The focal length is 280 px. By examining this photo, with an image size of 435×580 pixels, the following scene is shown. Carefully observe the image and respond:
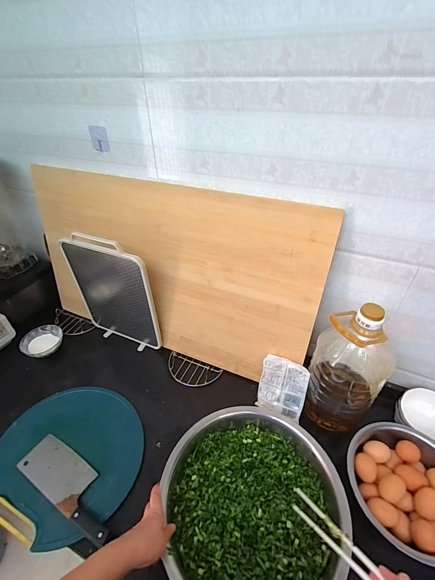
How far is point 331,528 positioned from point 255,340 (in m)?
0.398

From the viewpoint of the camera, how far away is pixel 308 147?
1.699 ft

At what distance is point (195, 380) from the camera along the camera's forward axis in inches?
32.82

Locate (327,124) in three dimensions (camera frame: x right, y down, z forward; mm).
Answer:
(191, -288, 484)

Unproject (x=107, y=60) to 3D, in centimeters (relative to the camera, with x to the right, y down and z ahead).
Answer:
(-22.9, -47.6, 58.0)

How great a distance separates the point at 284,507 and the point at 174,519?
0.208m

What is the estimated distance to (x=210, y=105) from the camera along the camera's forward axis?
0.544 m

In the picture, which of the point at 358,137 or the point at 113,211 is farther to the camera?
the point at 113,211

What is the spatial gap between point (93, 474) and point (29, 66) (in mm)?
966

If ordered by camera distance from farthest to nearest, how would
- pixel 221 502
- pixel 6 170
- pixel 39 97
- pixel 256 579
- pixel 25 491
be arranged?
pixel 6 170 → pixel 39 97 → pixel 25 491 → pixel 221 502 → pixel 256 579

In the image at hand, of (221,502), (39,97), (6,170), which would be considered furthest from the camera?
(6,170)

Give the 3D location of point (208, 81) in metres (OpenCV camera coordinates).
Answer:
(-0.016, -0.390, 0.522)

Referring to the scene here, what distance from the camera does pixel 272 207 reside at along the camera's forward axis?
23.44 inches

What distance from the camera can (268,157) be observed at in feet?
1.823

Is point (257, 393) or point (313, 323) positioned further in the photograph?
point (257, 393)

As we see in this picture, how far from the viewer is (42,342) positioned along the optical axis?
3.091 feet

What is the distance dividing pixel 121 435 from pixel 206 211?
1.949 feet

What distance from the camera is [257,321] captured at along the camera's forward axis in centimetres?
71.6

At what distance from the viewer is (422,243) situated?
0.530 m

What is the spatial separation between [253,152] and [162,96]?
8.68 inches

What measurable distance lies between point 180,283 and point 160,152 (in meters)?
0.331

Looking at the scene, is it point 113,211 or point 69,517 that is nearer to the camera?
point 69,517

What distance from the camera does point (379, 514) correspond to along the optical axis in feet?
1.787
